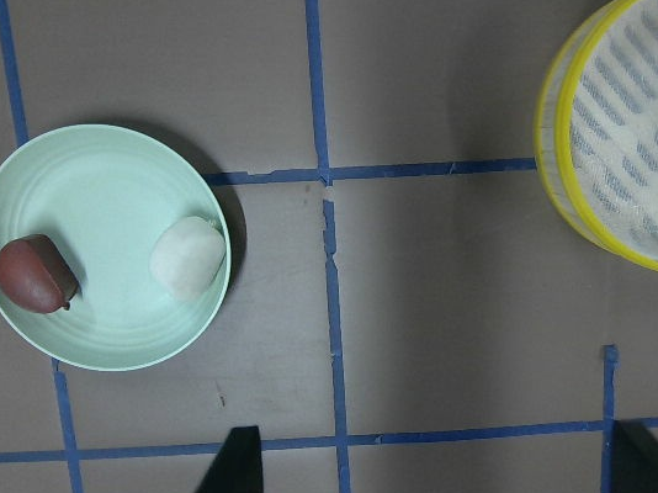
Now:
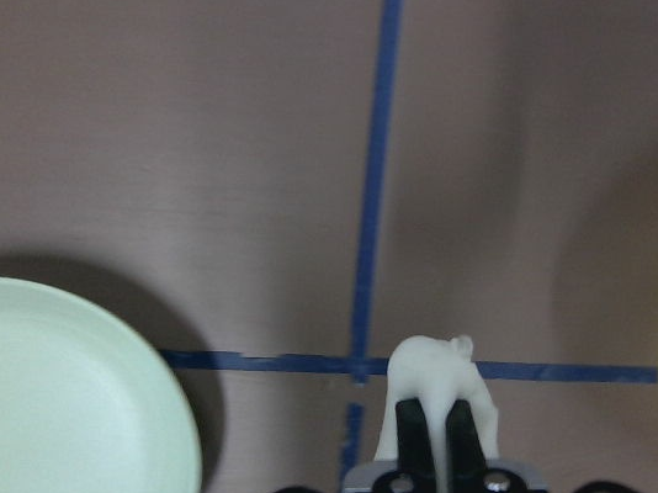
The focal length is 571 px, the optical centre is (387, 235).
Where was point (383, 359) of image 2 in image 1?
[340, 168]
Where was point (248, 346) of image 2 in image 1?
[251, 166]
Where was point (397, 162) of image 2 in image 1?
[332, 30]
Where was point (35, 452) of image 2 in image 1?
[125, 249]
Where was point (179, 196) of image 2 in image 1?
[195, 70]
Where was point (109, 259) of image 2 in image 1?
[156, 116]
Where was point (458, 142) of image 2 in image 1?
[372, 12]
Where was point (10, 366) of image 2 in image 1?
[103, 192]
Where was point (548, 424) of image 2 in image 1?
[461, 204]
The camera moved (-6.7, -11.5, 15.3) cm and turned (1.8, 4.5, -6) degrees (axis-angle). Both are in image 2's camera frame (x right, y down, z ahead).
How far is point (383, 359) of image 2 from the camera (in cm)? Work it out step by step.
Match in image 1: (340, 168)
Lens distortion: small
Without the rotation = (340, 168) rotated by (-1.8, -4.5, 6) degrees = (301, 179)
Disparity in y = 179 - 359 = -180 px
Pixels from centre = 179 - 235 = -56 px
Depth = (focal length * move down - pixels from centre * move ahead) / disparity = (571 * (-11.5) - (-56) * 15.3) / (-180) = (-6566.5 - (-856.8)) / (-180) = -5709.7 / (-180) = 31.7 cm
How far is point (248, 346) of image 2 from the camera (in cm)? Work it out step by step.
Match in image 1: (251, 166)
Lens distortion: small
Without the rotation = (251, 166) rotated by (-1.8, -4.5, 6) degrees = (211, 166)
Disparity in y = 166 - 346 = -180 px
Pixels from centre = 166 - 235 = -69 px
Depth = (focal length * move down - pixels from centre * move ahead) / disparity = (571 * (-11.5) - (-69) * 15.3) / (-180) = (-6566.5 - (-1055.7)) / (-180) = -5510.8 / (-180) = 30.6 cm
